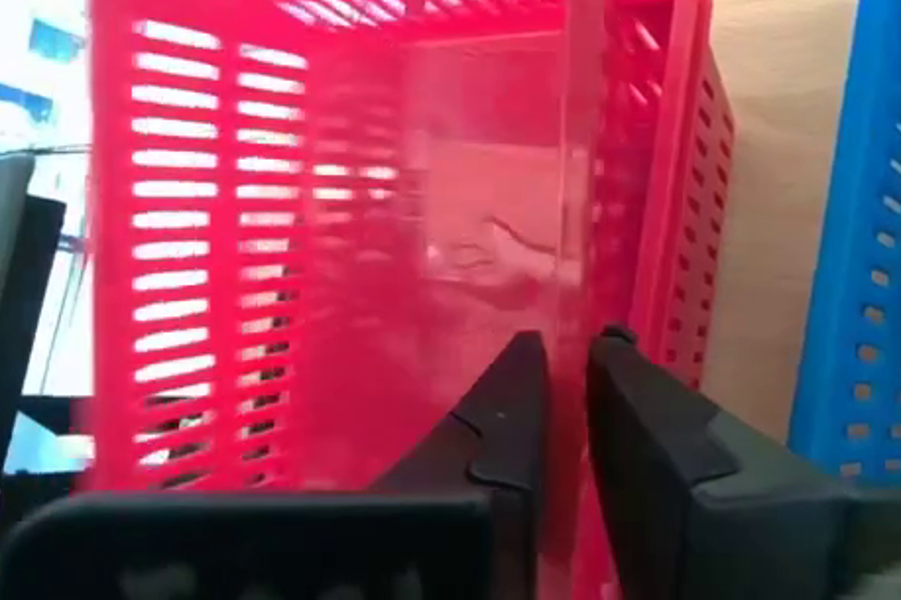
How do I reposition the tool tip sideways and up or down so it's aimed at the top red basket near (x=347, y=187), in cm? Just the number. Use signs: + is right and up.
(-6, +0)
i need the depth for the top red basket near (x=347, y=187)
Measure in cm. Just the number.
20
